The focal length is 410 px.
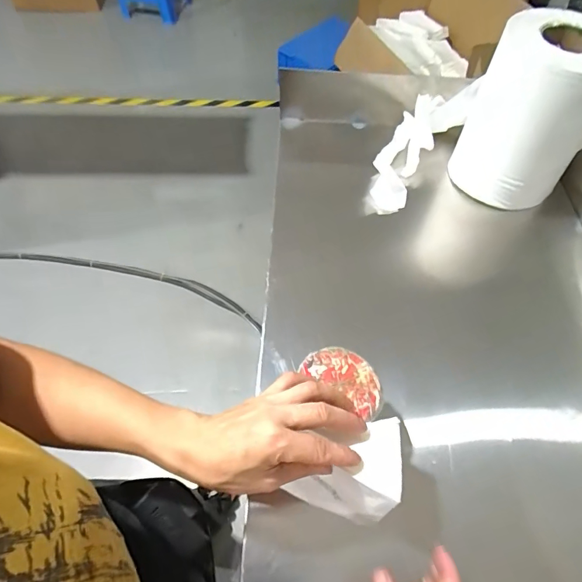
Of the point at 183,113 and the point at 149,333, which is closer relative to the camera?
the point at 149,333

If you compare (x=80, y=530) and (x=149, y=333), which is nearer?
(x=80, y=530)

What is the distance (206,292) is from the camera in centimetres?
164.6

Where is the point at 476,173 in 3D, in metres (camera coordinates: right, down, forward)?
(0.299, -0.191, 0.651)

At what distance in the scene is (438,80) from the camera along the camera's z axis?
702mm

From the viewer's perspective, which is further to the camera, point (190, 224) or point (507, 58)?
point (190, 224)

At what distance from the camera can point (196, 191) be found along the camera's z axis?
1.895 m

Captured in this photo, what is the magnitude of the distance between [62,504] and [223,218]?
5.319 feet

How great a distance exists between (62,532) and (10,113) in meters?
2.712

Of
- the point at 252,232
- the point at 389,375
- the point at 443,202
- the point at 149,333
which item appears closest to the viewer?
the point at 443,202

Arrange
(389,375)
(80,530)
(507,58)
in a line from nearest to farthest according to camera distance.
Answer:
(80,530) → (507,58) → (389,375)

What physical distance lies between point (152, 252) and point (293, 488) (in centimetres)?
150.8

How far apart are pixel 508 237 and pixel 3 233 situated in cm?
202.6

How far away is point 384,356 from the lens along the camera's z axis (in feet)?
2.912

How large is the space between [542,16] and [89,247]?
1691 millimetres

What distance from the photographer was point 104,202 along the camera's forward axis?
183.3 cm

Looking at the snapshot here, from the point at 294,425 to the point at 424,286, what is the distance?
0.582m

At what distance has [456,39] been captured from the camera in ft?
7.079

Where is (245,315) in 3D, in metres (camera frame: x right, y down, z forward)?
(-0.174, 0.092, 1.596)

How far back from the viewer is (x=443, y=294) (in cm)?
82.9

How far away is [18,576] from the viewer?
0.209 meters

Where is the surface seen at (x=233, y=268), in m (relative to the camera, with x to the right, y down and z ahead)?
(-0.242, -0.096, 1.762)

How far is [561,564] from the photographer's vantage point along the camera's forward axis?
1.614 feet
